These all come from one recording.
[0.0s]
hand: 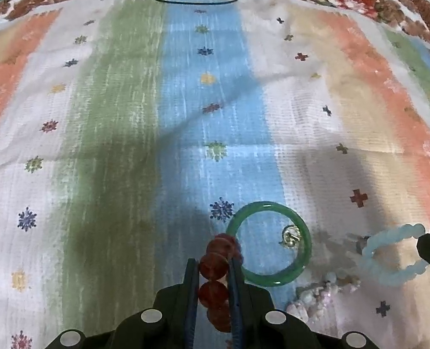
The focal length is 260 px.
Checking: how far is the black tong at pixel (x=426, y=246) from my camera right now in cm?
roughly 12.9 centimeters
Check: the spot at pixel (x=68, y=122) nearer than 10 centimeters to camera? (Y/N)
N
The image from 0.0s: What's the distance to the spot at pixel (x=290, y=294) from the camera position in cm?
roughly 19.3 centimeters
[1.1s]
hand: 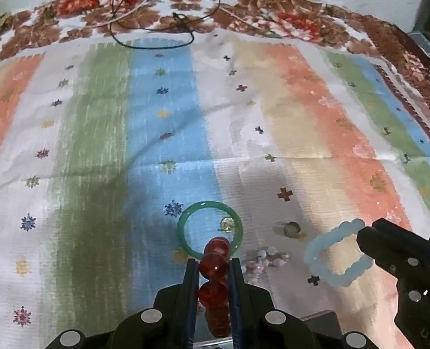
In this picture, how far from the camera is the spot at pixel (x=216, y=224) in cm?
roughly 29.6 centimeters
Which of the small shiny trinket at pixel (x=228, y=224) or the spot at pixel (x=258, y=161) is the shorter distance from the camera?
the small shiny trinket at pixel (x=228, y=224)
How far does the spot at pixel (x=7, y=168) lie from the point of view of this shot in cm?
roughly 29.5 centimeters
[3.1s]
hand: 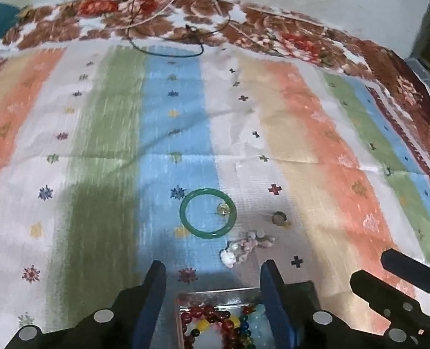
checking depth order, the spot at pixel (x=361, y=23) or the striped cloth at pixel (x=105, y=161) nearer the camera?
the striped cloth at pixel (x=105, y=161)
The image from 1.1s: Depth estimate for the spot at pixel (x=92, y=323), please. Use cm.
roughly 20.4 centimeters
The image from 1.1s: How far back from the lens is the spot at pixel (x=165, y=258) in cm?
roughly 26.4 centimeters
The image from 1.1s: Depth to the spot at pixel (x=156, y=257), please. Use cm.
roughly 26.3 centimeters
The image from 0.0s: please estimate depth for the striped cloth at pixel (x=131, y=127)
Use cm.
roughly 26.0 centimeters
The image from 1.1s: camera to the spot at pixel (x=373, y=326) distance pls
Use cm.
roughly 23.2 centimeters
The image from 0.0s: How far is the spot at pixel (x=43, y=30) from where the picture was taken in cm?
roughly 35.4 centimeters
